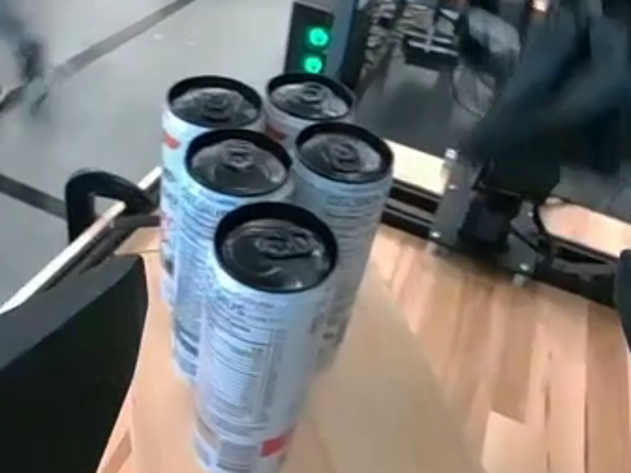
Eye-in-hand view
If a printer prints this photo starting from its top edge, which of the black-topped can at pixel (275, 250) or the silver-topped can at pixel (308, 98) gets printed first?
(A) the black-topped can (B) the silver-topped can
B
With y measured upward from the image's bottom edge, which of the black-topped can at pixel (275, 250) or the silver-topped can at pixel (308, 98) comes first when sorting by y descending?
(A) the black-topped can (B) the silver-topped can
B
